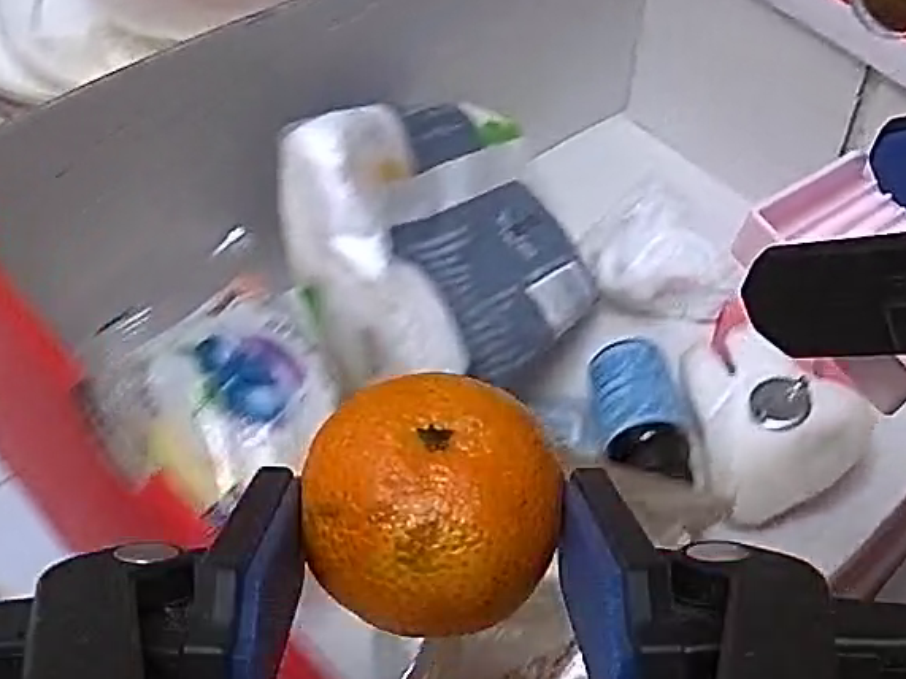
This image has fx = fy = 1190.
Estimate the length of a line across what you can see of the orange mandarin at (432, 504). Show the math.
Real size ≈ 3.4 cm
Endpoints: (432, 373), (432, 640)
Apparent size = 640 − 373 = 267 px
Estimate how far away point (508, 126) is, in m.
0.396
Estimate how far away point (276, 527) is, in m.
0.128
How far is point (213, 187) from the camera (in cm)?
34.7
